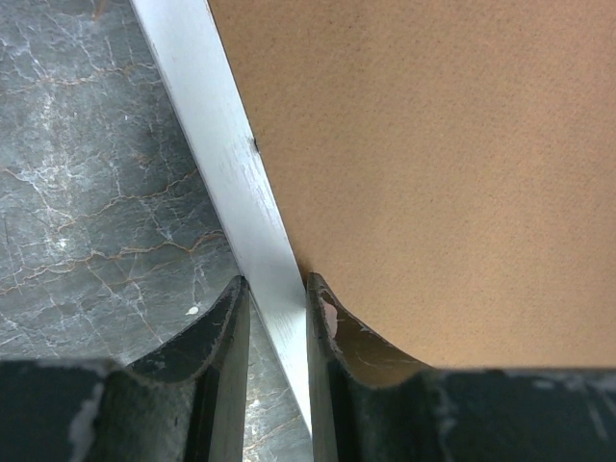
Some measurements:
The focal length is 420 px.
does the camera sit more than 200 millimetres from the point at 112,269 no
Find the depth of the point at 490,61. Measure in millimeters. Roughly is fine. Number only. 152
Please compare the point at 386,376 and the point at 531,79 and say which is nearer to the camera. point at 386,376
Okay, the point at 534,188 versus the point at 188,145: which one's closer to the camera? point at 188,145
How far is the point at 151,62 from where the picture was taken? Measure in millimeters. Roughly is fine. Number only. 127
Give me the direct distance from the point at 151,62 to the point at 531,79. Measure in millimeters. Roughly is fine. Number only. 137
